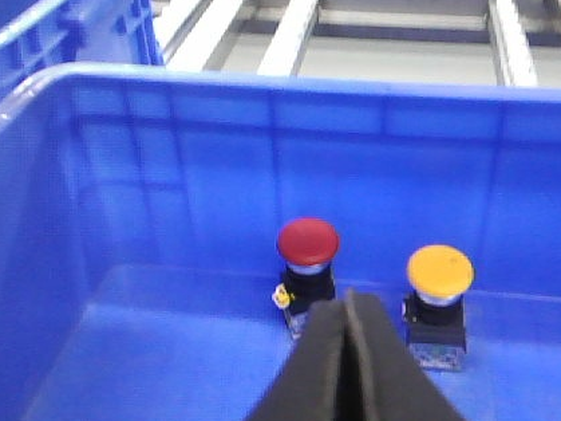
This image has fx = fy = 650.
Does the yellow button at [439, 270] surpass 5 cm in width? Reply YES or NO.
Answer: NO
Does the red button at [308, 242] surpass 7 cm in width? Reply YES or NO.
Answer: NO
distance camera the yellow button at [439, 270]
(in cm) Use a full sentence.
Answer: Measured from the camera, the yellow button at [439, 270] is 37.8 cm away.
